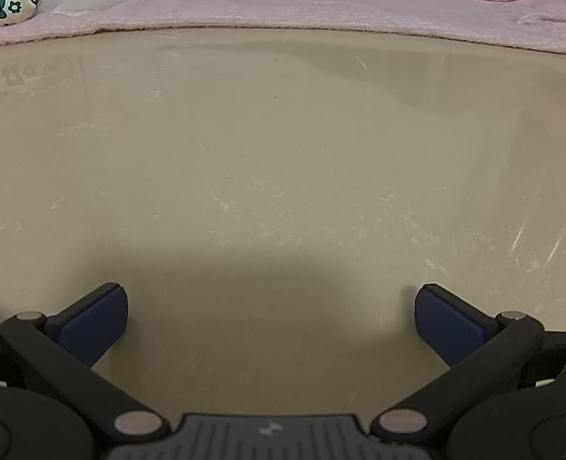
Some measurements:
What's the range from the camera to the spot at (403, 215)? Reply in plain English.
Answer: The distance from the camera to the spot at (403, 215) comes out to 7.9 inches.
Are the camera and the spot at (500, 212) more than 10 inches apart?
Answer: no
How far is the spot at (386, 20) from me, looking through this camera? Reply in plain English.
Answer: Looking through the camera, the spot at (386, 20) is about 14.1 inches away.
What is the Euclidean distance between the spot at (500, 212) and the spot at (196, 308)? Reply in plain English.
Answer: The estimated distance from the spot at (196, 308) to the spot at (500, 212) is 5.8 inches.
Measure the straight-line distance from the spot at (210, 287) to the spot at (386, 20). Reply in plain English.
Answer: distance from the spot at (210, 287) to the spot at (386, 20) is roughly 11.8 inches
